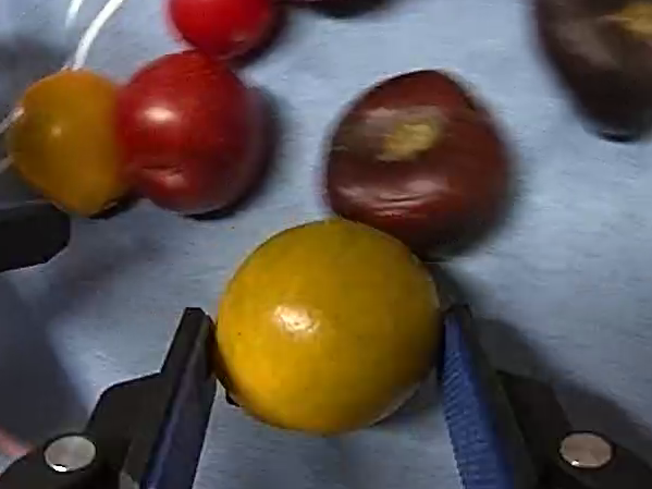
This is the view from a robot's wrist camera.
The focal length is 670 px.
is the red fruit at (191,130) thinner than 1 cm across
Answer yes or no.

No.

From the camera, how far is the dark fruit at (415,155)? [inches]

It's roughly 5.3 in from the lens.

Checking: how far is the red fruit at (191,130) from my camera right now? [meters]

It's 0.148 m away.

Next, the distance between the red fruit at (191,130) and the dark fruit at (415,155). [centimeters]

Looks like 5.1 cm.

